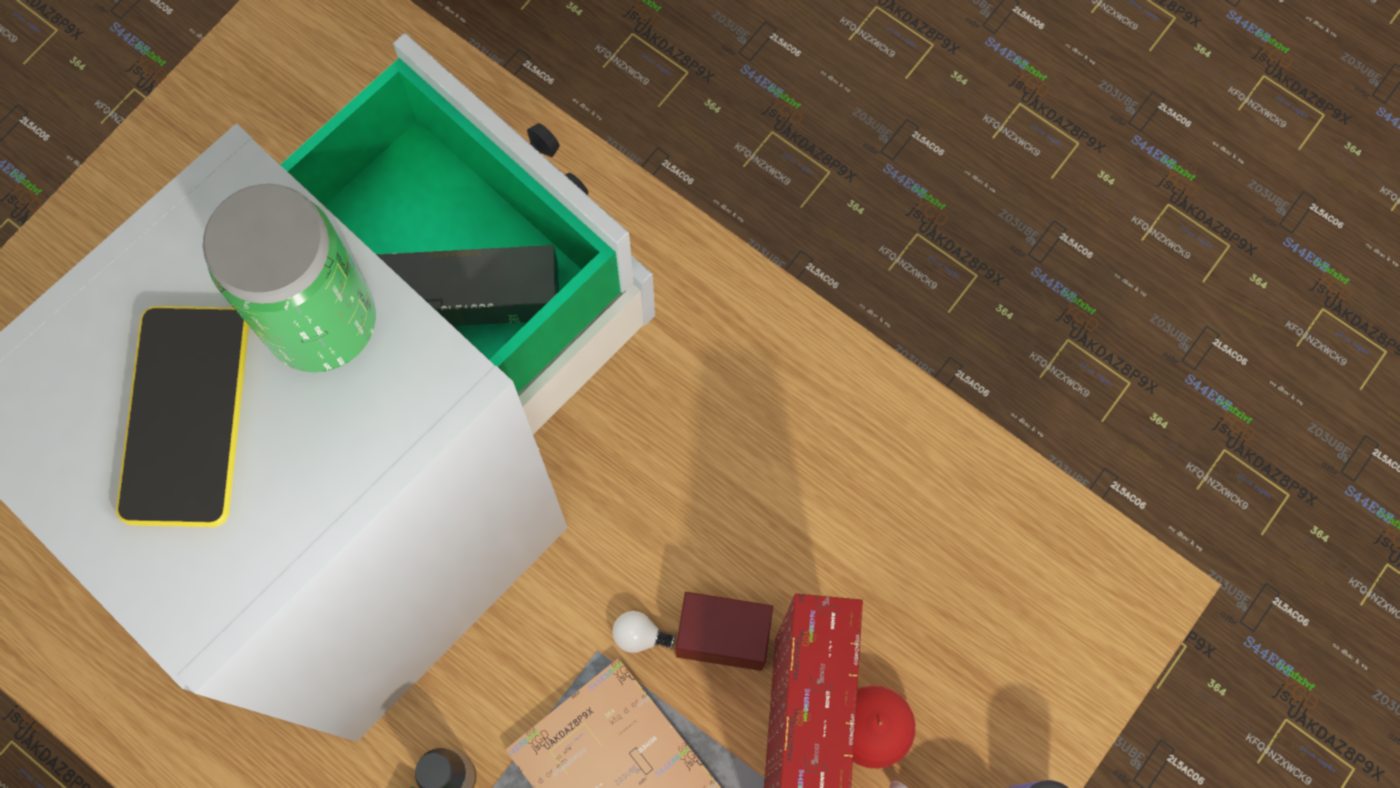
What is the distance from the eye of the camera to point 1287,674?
7.228ft

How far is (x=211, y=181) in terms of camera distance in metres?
1.073

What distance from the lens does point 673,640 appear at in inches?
57.55

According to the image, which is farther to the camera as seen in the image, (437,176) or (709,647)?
(709,647)

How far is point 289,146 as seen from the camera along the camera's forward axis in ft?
5.341

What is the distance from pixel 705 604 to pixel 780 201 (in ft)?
3.579

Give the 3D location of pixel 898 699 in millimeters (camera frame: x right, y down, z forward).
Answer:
(182, 279, 1420)

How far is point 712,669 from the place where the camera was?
148.2cm

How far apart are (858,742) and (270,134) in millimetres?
867

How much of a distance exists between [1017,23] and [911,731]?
56.48 inches

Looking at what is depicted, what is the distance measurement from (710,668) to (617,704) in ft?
0.316

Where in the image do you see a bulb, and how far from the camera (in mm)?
(639, 633), 1453 mm

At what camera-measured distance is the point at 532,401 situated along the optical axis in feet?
3.955

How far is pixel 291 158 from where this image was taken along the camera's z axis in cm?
111.8

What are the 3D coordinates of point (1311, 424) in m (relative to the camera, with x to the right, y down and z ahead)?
(0.908, 0.045, 2.305)

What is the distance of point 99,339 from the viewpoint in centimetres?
104.1

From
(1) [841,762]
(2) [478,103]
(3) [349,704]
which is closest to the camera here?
(2) [478,103]

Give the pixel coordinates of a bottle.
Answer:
[445,770]

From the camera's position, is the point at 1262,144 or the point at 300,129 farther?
the point at 1262,144
